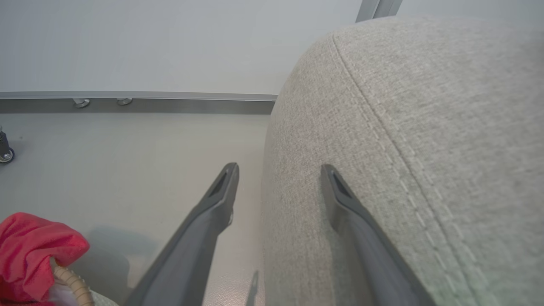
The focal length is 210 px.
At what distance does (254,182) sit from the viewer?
44.1 centimetres

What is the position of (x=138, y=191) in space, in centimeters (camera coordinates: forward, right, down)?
(40.8, -26.2, 7.9)

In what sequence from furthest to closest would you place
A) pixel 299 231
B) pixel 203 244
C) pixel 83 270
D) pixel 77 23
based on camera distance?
pixel 77 23 → pixel 83 270 → pixel 299 231 → pixel 203 244

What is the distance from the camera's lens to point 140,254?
34.0cm

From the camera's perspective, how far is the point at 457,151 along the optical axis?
0.245ft

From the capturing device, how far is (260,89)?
512mm

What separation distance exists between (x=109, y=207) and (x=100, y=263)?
0.099 metres

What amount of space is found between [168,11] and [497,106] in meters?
0.461

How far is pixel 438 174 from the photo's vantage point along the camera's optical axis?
0.073 m

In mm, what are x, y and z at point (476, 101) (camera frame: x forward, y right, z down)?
(83, 85, -21)

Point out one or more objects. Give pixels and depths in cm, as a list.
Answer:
- grey upholstered couch cushion (425, 128): 8.5 cm

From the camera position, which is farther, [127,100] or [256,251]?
[127,100]

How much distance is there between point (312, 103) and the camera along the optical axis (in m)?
0.138

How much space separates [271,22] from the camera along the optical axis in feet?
1.301

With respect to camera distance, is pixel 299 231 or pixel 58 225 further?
pixel 58 225

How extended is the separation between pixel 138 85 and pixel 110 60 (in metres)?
0.069

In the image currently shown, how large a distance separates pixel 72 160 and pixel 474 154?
0.628m

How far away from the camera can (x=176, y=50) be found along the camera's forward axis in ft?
1.381
